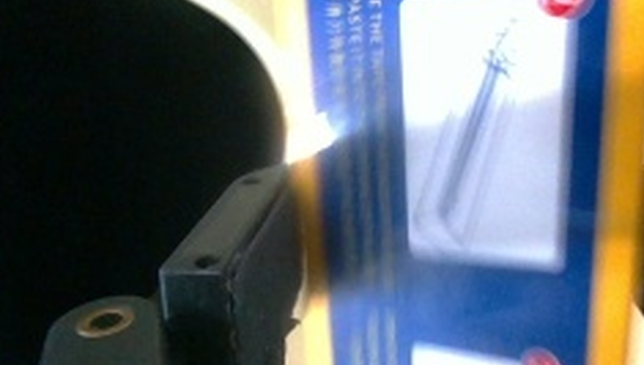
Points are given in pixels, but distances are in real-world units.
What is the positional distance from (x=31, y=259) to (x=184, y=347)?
820mm

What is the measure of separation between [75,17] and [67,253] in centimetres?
30.1

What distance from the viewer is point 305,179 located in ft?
0.314

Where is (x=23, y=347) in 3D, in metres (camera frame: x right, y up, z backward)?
(-0.381, -0.213, -0.830)

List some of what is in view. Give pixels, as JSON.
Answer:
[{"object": "box", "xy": [486, 127]}]

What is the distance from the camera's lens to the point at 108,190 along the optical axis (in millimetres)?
826

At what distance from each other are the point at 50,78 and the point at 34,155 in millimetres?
97

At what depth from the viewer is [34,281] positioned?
32.26 inches

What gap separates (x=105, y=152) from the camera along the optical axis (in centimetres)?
81.5

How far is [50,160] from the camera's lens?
31.50 inches

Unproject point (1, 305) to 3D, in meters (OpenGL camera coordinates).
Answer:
(-0.396, -0.155, -0.807)

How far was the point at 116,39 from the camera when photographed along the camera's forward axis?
794 millimetres

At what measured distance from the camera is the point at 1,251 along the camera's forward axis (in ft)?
2.607

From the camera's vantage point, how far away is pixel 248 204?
0.088 m
